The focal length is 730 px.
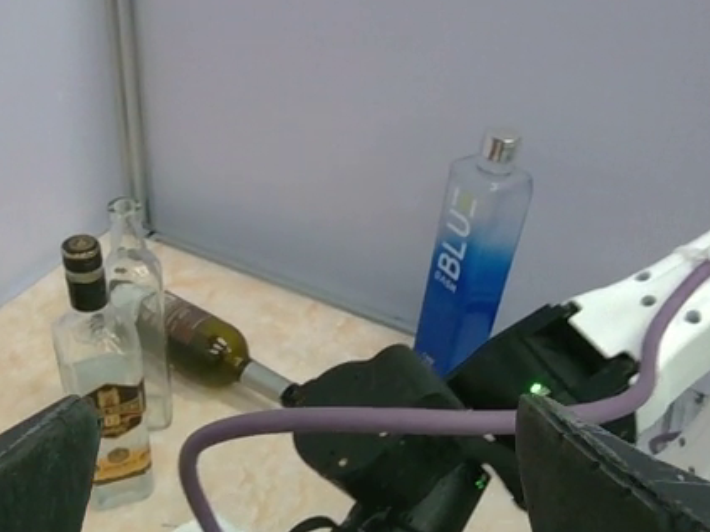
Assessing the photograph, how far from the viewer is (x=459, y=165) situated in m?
0.707

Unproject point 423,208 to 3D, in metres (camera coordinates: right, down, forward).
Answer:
(0.082, -0.068, 0.903)

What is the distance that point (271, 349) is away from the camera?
86.6 cm

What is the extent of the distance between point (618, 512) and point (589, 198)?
750mm

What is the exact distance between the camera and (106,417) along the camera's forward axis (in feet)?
1.933

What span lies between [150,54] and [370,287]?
42.6cm

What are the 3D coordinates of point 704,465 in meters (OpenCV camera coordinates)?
(0.239, 0.138, 0.506)

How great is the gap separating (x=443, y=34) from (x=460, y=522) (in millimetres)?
562

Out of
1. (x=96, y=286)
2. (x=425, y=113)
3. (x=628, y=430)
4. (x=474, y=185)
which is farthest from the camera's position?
(x=425, y=113)

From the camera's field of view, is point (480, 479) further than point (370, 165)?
No

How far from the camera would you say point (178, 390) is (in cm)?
79.5

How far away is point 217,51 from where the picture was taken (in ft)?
2.993

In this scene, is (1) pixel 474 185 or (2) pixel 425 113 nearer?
(1) pixel 474 185

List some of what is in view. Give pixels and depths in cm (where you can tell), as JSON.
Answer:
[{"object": "tall blue bottle", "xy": [470, 250], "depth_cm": 71.9}, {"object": "square clear bottle", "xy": [104, 401]}]

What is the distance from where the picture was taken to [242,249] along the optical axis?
106.2 cm

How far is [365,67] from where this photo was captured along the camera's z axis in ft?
2.764

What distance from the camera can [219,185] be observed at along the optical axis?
1021 millimetres

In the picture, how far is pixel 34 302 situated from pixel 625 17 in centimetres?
73.4
